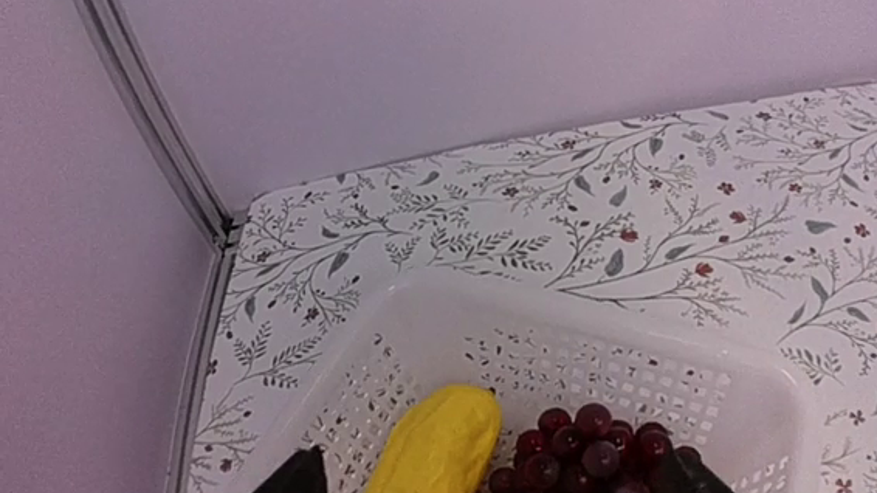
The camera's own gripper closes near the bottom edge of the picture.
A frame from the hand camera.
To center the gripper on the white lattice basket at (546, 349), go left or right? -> Right
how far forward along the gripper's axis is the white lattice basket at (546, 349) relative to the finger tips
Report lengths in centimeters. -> 17.8 cm
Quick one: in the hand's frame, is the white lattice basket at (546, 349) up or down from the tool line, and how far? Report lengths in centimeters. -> Down by 11.7 cm
